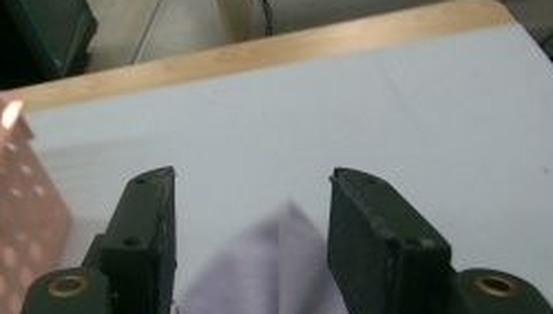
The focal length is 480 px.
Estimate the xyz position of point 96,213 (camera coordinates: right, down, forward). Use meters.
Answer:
(-0.105, 0.033, 0.269)

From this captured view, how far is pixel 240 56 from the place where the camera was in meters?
0.410

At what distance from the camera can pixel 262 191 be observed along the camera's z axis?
0.260 metres

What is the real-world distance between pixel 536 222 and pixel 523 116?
7.2 centimetres

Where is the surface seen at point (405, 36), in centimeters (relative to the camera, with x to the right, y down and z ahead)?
(9.5, -9.0, 38.2)

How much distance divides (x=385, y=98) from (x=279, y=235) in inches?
4.65

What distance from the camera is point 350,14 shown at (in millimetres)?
1788

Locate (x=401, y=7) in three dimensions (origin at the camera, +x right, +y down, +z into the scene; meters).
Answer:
(0.421, -0.511, 1.746)

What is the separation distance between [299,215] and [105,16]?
224.5 cm

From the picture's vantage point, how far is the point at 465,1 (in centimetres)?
40.6

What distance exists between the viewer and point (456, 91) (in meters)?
0.291

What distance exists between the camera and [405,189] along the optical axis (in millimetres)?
243

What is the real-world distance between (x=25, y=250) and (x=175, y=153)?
111 millimetres

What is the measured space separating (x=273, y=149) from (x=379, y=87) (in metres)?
0.078

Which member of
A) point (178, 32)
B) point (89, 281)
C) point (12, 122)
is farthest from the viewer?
point (178, 32)

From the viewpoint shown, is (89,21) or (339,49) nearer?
(339,49)

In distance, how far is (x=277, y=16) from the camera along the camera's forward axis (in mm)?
1904

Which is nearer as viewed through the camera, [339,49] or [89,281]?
[89,281]

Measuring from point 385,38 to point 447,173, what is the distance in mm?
171

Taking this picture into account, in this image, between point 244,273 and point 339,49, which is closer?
point 244,273

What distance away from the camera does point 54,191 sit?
0.247 metres

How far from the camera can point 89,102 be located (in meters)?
0.364

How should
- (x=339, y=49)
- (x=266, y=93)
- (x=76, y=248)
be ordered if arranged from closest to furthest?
1. (x=76, y=248)
2. (x=266, y=93)
3. (x=339, y=49)
